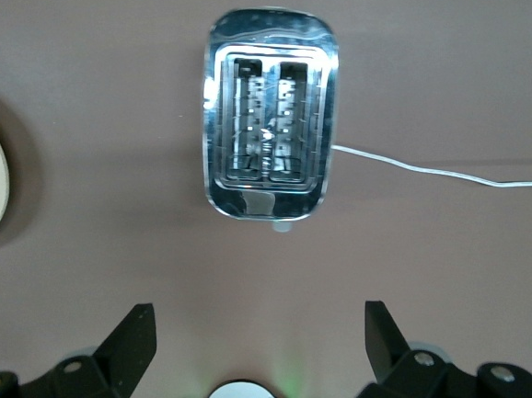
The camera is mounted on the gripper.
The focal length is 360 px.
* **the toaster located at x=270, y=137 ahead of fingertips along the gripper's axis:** 269mm
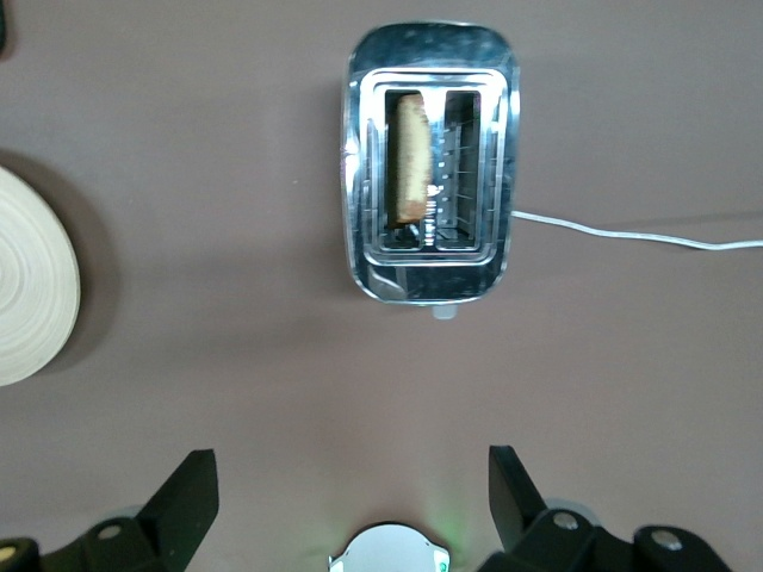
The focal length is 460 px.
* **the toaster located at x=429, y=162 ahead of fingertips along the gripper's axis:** 262mm
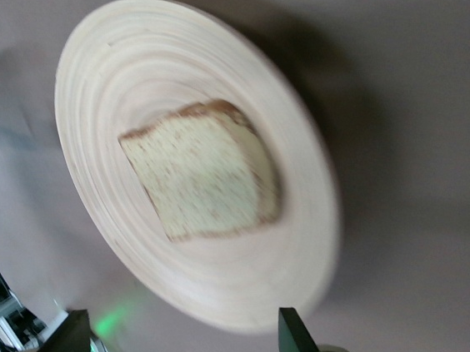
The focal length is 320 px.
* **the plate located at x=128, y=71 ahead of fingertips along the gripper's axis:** 120mm
